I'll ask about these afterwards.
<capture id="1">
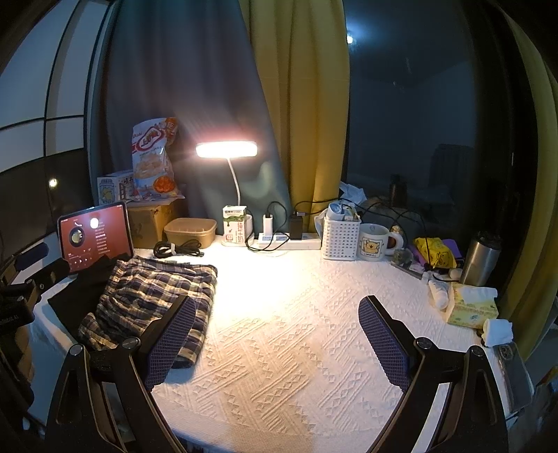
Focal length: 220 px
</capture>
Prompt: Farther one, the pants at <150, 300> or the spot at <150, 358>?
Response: The pants at <150, 300>.

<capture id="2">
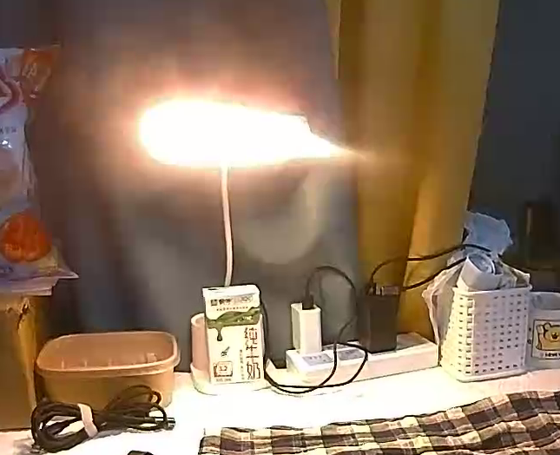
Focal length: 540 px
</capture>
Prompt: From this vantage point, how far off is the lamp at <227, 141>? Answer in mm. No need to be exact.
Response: 534 millimeters.

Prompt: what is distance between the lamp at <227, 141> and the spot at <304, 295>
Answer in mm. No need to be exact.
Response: 227 millimeters.

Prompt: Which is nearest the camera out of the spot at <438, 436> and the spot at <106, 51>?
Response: The spot at <438, 436>.

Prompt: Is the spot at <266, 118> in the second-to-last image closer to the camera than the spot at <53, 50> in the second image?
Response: Yes.

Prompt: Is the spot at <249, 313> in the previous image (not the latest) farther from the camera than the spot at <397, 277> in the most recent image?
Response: No.

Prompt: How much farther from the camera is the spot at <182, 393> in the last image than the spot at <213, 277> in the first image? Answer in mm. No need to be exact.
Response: 155 millimeters.

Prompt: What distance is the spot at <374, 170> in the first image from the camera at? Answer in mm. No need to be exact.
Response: 630 millimeters.

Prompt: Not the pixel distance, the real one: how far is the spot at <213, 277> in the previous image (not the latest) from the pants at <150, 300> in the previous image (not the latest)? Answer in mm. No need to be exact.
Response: 150 millimeters.

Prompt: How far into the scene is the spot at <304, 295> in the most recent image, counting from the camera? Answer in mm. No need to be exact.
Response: 657 millimeters.

